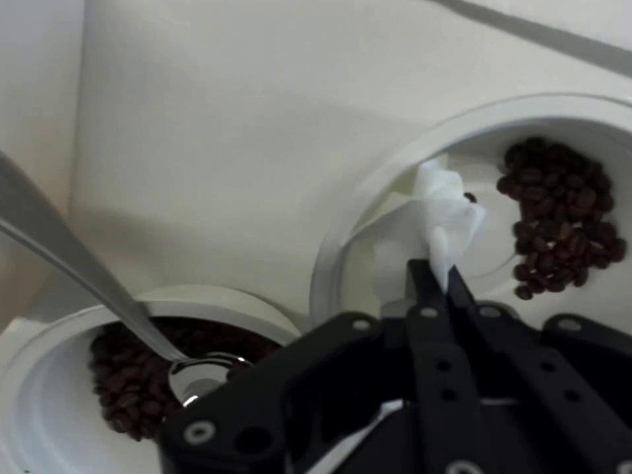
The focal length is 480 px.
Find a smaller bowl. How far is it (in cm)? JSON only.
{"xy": [35, 395], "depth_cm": 21.6}
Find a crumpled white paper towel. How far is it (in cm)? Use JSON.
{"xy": [442, 214], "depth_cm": 16.9}
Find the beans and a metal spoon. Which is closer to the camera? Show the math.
Beans: pixel (557, 217), depth: about 22.2 cm
Metal spoon: pixel (49, 230), depth: about 13.9 cm
Depths: 13.9 < 22.2
Closer to the camera: metal spoon
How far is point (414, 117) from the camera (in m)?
0.202
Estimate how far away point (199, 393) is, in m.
0.239
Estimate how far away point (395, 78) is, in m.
0.194
